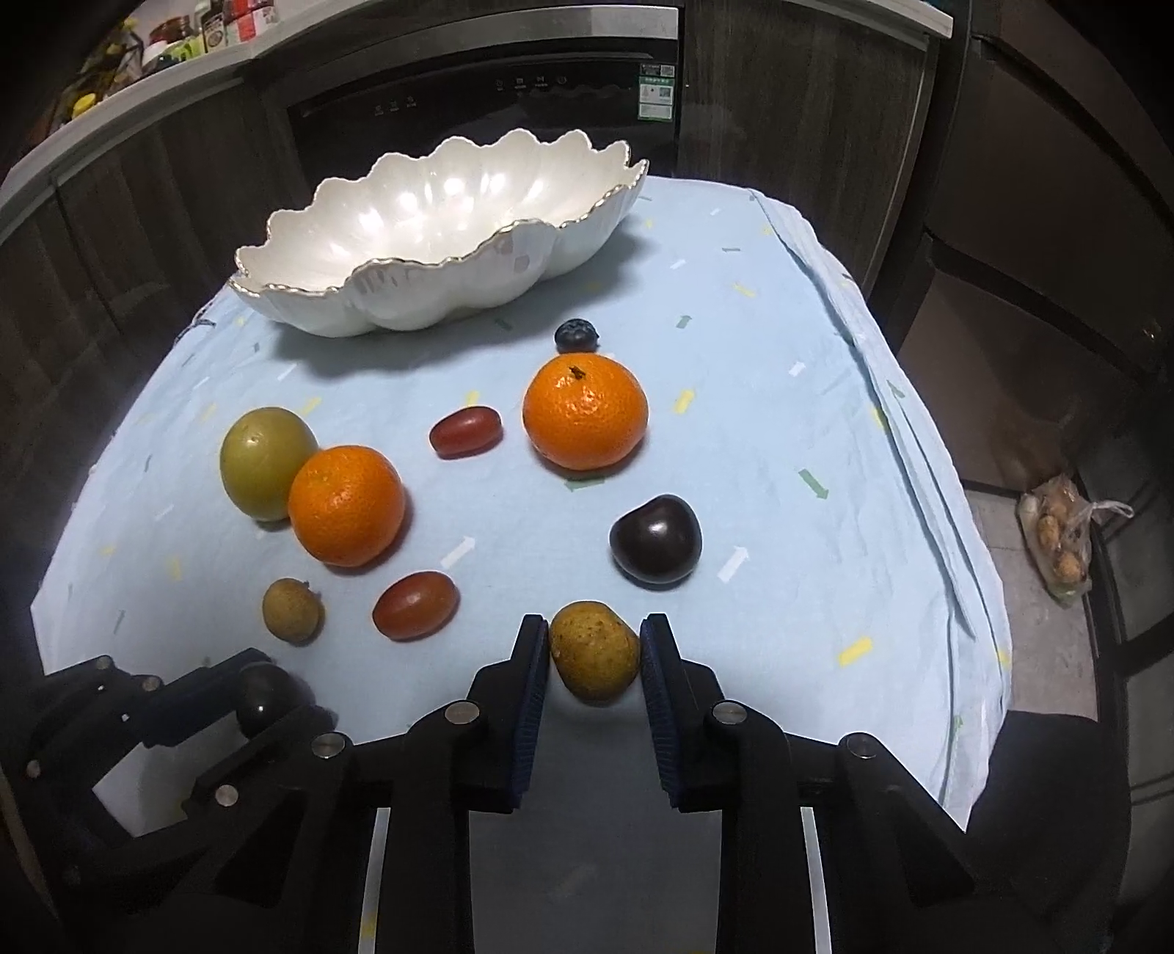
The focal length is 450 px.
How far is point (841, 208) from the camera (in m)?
0.463
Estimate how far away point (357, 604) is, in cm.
14.4
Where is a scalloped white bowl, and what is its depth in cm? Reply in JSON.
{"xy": [439, 227], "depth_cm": 30.6}
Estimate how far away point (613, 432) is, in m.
0.155
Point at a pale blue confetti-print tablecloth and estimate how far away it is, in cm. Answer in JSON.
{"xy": [771, 456], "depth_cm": 17.3}
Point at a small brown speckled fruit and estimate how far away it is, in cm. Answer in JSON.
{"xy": [594, 649], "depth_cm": 11.0}
